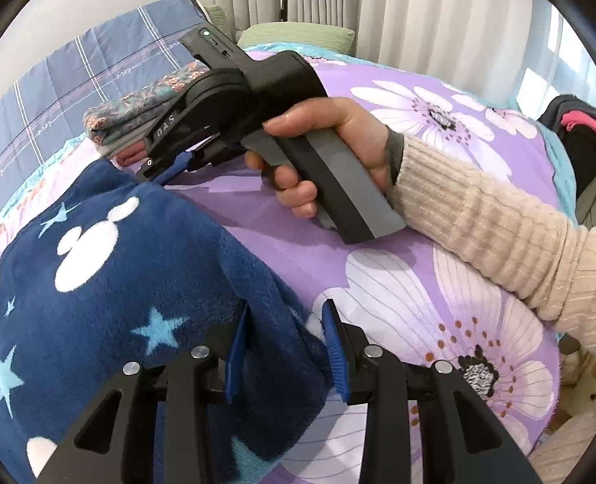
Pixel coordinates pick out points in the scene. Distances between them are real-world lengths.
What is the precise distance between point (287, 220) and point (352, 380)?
0.433 ft

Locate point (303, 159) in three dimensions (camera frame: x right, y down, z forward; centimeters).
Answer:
(0.4, -5.4, 15.0)

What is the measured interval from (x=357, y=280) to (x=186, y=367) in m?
0.12

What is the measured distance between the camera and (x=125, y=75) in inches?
22.37

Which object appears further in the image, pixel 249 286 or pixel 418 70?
pixel 418 70

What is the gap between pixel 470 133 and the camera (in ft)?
0.90

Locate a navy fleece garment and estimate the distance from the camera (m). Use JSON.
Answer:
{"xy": [110, 305], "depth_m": 0.099}

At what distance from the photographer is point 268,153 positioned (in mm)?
156

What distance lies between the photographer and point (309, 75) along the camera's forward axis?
0.12 m

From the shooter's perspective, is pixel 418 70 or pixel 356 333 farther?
pixel 418 70

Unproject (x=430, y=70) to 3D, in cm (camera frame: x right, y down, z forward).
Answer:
(55.4, -71.5, 69.3)

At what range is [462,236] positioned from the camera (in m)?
0.15

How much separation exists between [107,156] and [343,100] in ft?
0.87

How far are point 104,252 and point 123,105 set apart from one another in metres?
0.21

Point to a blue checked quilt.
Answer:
[60, 90]

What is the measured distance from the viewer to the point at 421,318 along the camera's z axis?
0.470ft

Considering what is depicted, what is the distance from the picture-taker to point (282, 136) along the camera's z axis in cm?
14.1

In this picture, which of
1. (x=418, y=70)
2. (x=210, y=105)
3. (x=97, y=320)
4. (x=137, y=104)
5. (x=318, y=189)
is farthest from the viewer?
(x=418, y=70)

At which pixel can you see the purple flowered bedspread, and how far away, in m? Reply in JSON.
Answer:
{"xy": [429, 288], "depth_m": 0.155}

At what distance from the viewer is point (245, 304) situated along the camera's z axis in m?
0.11
